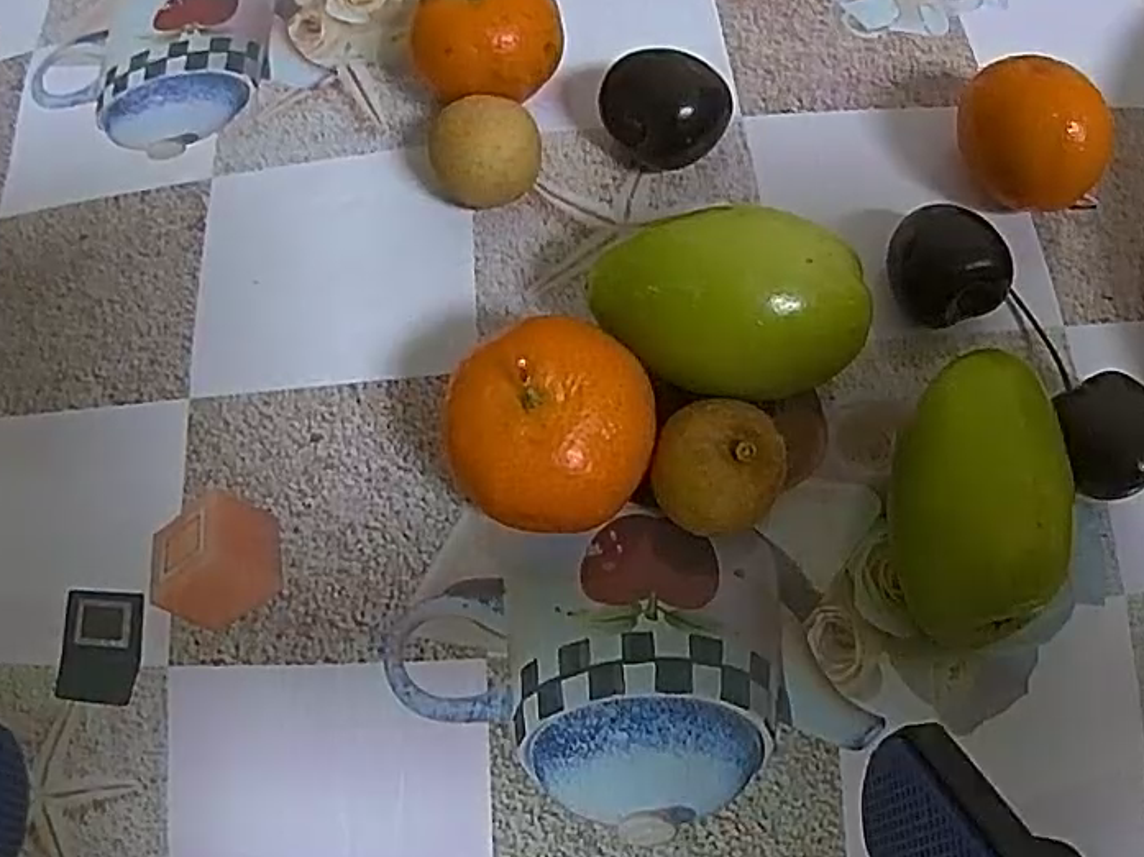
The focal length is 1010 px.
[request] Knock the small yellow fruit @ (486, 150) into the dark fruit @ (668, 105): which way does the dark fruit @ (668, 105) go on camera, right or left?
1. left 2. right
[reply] 2
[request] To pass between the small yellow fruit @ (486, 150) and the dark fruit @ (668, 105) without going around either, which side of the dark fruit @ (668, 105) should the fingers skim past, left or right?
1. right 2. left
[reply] 2
